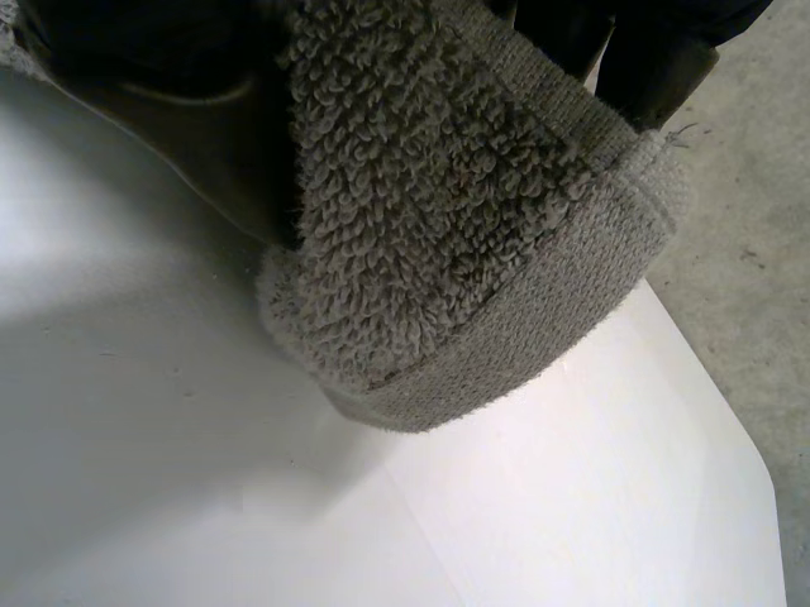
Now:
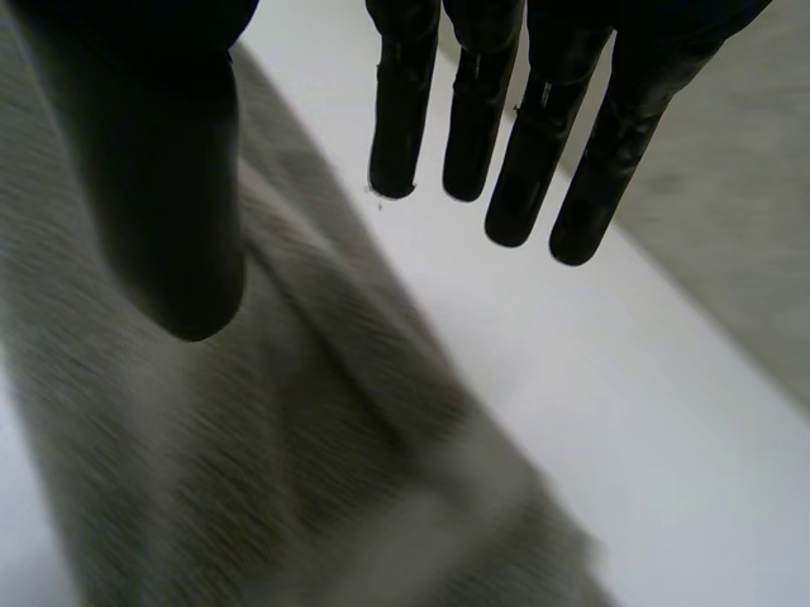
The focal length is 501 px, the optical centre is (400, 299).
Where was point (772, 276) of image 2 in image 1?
[695, 230]
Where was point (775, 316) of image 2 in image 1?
[690, 267]
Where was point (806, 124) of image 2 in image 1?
[751, 93]
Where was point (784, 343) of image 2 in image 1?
[692, 291]
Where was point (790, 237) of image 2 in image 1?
[717, 196]
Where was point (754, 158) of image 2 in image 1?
[702, 118]
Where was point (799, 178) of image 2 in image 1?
[735, 143]
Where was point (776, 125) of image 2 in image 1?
[727, 90]
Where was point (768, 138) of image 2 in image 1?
[718, 101]
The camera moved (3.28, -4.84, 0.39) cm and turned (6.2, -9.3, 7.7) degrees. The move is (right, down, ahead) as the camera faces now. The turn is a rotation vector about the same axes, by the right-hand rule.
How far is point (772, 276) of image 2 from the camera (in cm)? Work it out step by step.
In image 1: (695, 230)
Lens distortion: small
Without the rotation = (695, 230) rotated by (-6.2, 9.3, -7.7) degrees = (801, 231)
Disparity in y = 231 - 276 = -45 px
Pixels from centre = 231 - 299 = -68 px
Depth = (focal length * move down - pixels from centre * move ahead) / disparity = (501 * (-4.84) - (-68) * 0.39) / (-45) = (-2424.84 - (-26.52)) / (-45) = -2398.32 / (-45) = 53.3 cm
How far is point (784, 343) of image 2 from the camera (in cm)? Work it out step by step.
In image 1: (692, 291)
Lens distortion: small
Without the rotation = (692, 291) rotated by (-6.2, 9.3, -7.7) degrees = (813, 298)
Disparity in y = 298 - 343 = -45 px
Pixels from centre = 298 - 299 = -1 px
Depth = (focal length * move down - pixels from centre * move ahead) / disparity = (501 * (-4.84) - (-1) * 0.39) / (-45) = (-2424.84 - (-0.39)) / (-45) = -2424.45 / (-45) = 53.9 cm
